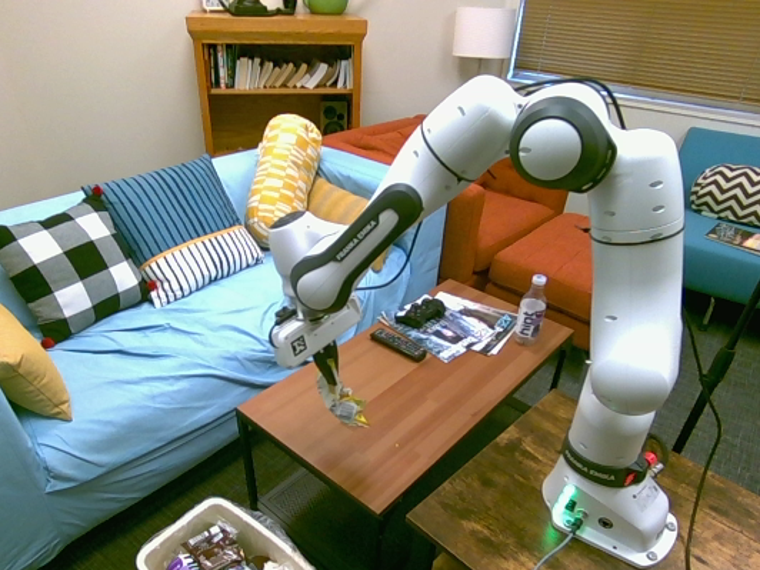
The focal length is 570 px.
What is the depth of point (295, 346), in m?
1.022
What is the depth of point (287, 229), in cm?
93.4
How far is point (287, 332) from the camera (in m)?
1.003
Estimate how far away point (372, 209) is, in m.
0.797
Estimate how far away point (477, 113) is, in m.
0.716
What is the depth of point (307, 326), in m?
1.033
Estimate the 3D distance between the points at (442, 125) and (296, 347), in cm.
46.1
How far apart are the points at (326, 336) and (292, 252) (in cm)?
19.2
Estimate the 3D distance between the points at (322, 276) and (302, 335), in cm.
20.1
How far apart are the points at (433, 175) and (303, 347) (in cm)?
40.5
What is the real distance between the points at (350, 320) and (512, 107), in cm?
50.8
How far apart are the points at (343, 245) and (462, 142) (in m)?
0.214
